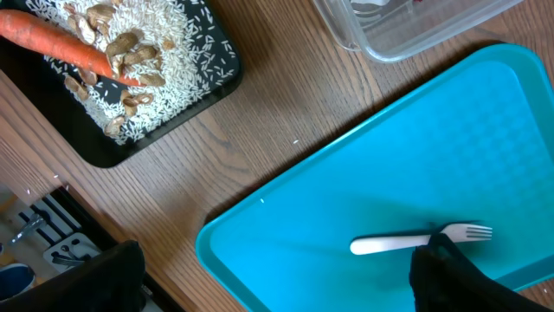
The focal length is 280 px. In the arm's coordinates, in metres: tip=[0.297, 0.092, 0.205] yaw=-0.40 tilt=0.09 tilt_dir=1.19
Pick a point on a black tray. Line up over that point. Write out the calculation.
Black tray: pixel (23, 65)
Spot straight below the gripper: (278, 116)
Gap right in the picture ~ -0.251 m
Gap up in the picture ~ 0.049 m
Picture right, in the arm's axes = (cos(yaw), sin(yaw)) = (cos(-0.40), sin(-0.40)) = (0.921, -0.389)
Picture up, in the arm's axes = (-sin(yaw), cos(yaw)) = (0.389, 0.921)
Move = gap right * picture right + gap up * picture up = -0.251 * (0.921, -0.389) + 0.049 * (0.389, 0.921) = (-0.212, 0.143) m
Goal = tip + move = (0.297, 0.092) + (-0.212, 0.143) = (0.085, 0.235) m
Distance to move = sqrt((-0.212)**2 + 0.143**2) = 0.256 m
Lined up to begin with (within 0.02 m)? 0.256 >= 0.02, so no
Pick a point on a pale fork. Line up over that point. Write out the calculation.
Pale fork: pixel (462, 232)
Spot straight below the gripper: (278, 116)
Gap right in the picture ~ 0.223 m
Gap up in the picture ~ -0.136 m
Picture right, in the arm's axes = (cos(yaw), sin(yaw)) = (cos(-0.40), sin(-0.40)) = (0.921, -0.389)
Picture up, in the arm's axes = (-sin(yaw), cos(yaw)) = (0.389, 0.921)
Move = gap right * picture right + gap up * picture up = 0.223 * (0.921, -0.389) + (-0.136) * (0.389, 0.921) = (0.152, -0.212) m
Goal = tip + move = (0.297, 0.092) + (0.152, -0.212) = (0.449, -0.120) m
Distance to move = sqrt(0.152**2 + (-0.212)**2) = 0.261 m
Lined up to begin with (within 0.02 m)? 0.261 >= 0.02, so no
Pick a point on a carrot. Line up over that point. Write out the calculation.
Carrot: pixel (35, 35)
Spot straight below the gripper: (278, 116)
Gap right in the picture ~ -0.217 m
Gap up in the picture ~ 0.076 m
Picture right, in the arm's axes = (cos(yaw), sin(yaw)) = (cos(-0.40), sin(-0.40)) = (0.921, -0.389)
Picture up, in the arm's axes = (-sin(yaw), cos(yaw)) = (0.389, 0.921)
Move = gap right * picture right + gap up * picture up = -0.217 * (0.921, -0.389) + 0.076 * (0.389, 0.921) = (-0.170, 0.154) m
Goal = tip + move = (0.297, 0.092) + (-0.170, 0.154) = (0.127, 0.246) m
Distance to move = sqrt((-0.170)**2 + 0.154**2) = 0.229 m
Lined up to begin with (within 0.02 m)? 0.229 >= 0.02, so no
